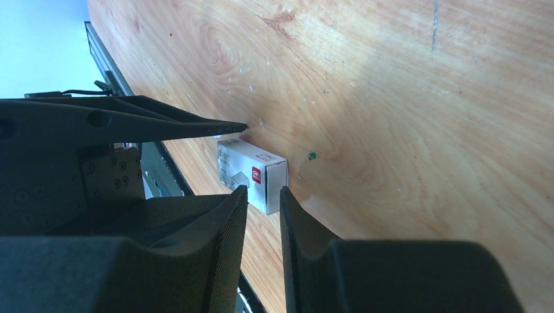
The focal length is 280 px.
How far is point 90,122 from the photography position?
0.420 feet

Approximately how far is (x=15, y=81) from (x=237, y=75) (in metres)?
0.733

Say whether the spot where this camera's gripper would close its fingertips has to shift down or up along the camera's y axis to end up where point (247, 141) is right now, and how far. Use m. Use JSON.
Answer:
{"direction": "up", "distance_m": 0.028}

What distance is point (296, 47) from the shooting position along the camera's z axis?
0.130 meters

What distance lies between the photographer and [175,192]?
366 mm

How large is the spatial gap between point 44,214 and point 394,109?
0.159m

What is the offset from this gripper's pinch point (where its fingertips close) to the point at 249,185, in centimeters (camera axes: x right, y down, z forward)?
(-0.8, -0.2, 1.4)

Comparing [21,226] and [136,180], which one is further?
[136,180]

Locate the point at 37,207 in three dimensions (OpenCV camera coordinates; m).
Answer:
(-0.108, 0.024, 0.127)

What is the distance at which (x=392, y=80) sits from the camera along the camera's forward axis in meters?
0.097

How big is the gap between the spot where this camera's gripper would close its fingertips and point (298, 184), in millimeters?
20

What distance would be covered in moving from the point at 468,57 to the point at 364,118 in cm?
3.9

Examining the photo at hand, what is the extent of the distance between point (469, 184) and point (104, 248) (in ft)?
0.313

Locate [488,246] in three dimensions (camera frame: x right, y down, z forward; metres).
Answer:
(0.066, 0.028, 0.085)

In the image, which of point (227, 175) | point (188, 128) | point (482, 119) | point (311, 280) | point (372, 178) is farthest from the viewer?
point (227, 175)

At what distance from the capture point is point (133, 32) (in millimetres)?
345

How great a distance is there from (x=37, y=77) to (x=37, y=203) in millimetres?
717

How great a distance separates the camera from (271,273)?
20.4 cm

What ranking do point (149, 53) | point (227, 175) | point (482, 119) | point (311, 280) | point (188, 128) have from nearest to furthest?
point (311, 280) < point (482, 119) < point (188, 128) < point (227, 175) < point (149, 53)

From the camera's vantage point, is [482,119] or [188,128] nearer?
[482,119]

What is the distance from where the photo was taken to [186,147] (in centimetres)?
28.6

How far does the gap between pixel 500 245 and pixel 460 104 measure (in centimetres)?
4.4

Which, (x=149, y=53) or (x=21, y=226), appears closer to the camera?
(x=21, y=226)

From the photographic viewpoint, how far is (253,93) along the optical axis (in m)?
0.168

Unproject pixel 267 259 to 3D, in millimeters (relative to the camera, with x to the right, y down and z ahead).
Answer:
(-5, 76, 203)

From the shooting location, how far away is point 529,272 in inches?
3.09

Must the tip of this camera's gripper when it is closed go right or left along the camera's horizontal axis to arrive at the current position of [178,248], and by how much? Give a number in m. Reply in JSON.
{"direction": "left", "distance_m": 0.017}
